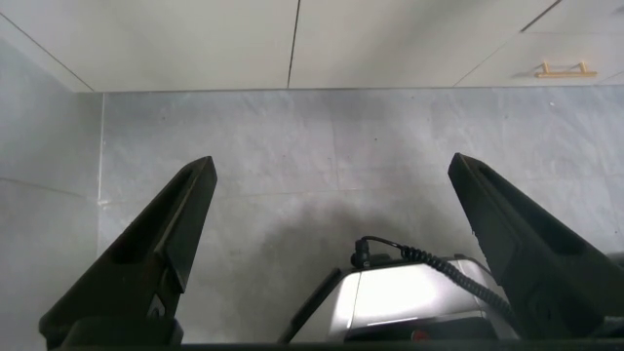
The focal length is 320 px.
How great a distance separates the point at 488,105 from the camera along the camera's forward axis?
0.903 m

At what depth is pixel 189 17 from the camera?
41.5cm

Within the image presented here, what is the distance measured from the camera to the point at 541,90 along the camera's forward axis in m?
0.936

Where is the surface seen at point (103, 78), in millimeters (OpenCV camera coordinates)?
(-355, -170, 537)

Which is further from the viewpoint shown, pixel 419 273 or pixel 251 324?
pixel 251 324

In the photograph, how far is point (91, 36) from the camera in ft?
1.417

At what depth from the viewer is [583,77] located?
2.443 ft

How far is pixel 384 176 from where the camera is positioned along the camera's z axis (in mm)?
818

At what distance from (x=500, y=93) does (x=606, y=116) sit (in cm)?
37.6

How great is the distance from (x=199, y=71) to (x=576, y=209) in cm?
105.6

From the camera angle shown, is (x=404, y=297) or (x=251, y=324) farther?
(x=251, y=324)

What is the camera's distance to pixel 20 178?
48.7 centimetres

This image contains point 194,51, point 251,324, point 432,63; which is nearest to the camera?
point 194,51

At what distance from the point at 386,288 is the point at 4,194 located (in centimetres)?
60.0

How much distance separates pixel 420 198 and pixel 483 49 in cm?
38.5

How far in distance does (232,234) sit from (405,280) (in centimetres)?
40.3

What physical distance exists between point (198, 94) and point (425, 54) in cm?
51.2

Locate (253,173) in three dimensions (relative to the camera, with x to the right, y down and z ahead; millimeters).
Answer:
(-140, -13, 766)

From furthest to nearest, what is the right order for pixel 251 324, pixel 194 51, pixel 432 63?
pixel 251 324
pixel 432 63
pixel 194 51

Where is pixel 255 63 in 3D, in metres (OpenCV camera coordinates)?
(-0.095, -0.193, 0.537)

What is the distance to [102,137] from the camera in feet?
2.343

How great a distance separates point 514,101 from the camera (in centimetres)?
92.1
